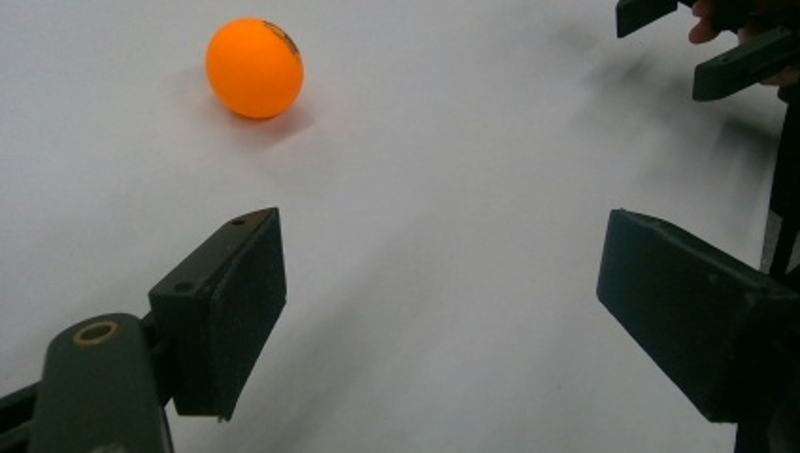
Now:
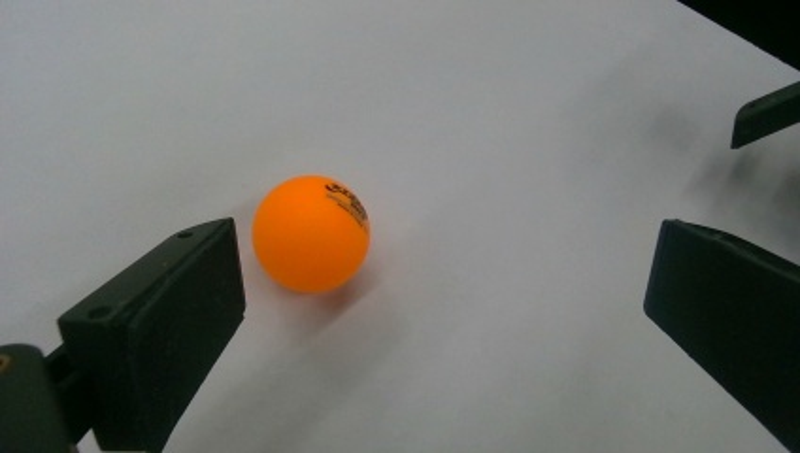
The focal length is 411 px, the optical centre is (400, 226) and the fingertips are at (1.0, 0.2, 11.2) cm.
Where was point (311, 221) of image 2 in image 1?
[255, 53]
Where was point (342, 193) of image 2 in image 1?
[277, 29]
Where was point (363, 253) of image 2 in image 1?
[298, 84]
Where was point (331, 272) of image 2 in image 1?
[272, 99]
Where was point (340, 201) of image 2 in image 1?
[276, 32]
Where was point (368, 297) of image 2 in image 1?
[307, 131]
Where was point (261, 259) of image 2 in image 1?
[216, 88]
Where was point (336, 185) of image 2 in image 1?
[274, 26]
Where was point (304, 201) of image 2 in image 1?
[248, 32]
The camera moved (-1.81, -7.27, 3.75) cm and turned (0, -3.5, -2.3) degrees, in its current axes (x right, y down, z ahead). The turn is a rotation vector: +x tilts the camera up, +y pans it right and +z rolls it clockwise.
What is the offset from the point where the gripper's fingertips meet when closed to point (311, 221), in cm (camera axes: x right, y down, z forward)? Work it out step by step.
Same point in image 1: (255, 53)
Lens distortion: small
With the camera's turn undone = (255, 53) rotated by (0, 3.5, 2.3) degrees = (290, 51)
Disparity in y = 51 - 221 = -170 px
Pixels from centre = 51 - 226 = -175 px
Depth = (focal length * move down - pixels from centre * move ahead) / disparity = (411 * (-7.27) - (-175) * 3.75) / (-170) = (-2987.97 - (-656.25)) / (-170) = -2331.72 / (-170) = 13.7 cm
Right of the camera = (x - centre x) * depth / focal length = (311 - 400) * 13.7 / 411 = -3.0 cm
Down from the camera = (y - centre y) * depth / focal length = (221 - 226) * 13.7 / 411 = -0.2 cm
From the fingertips = (right, down, depth) - fingertips = (-3.0, -0.2, 13.7) - (1.0, 0.2, 11.2) = (-4.0, -0.4, 2.5) cm
Between the fingers? no
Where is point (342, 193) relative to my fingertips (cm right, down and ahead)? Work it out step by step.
Same point in image 1: (277, 29)
Lens distortion: small
With the camera's turn undone = (277, 29) rotated by (0, 3.5, 2.3) degrees = (312, 28)
Disparity in y = 28 - 193 = -165 px
Pixels from centre = 28 - 226 = -198 px
Depth = (focal length * move down - pixels from centre * move ahead) / disparity = (411 * (-7.27) - (-198) * 3.75) / (-165) = (-2987.97 - (-742.5)) / (-165) = -2245.47 / (-165) = 13.6 cm
Right of the camera = (x - centre x) * depth / focal length = (342 - 400) * 13.6 / 411 = -1.9 cm
Down from the camera = (y - centre y) * depth / focal length = (193 - 226) * 13.6 / 411 = -1.1 cm
From the fingertips = (right, down, depth) - fingertips = (-1.9, -1.1, 13.6) - (1.0, 0.2, 11.2) = (-2.9, -1.3, 2.4) cm
Between the fingers? no
